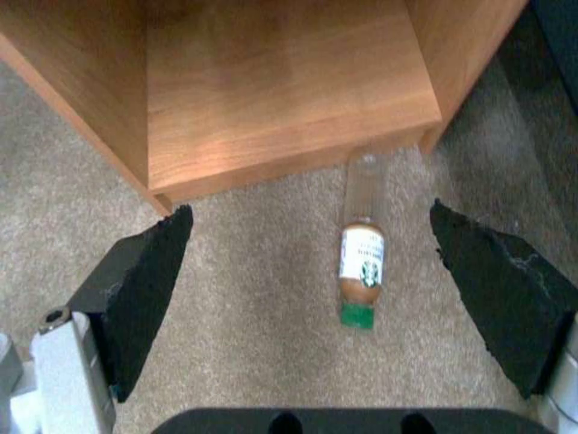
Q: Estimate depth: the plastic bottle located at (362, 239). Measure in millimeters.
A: I'd estimate 360 millimeters.
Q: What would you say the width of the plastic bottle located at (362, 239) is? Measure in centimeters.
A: That'd be about 5.1 centimeters.
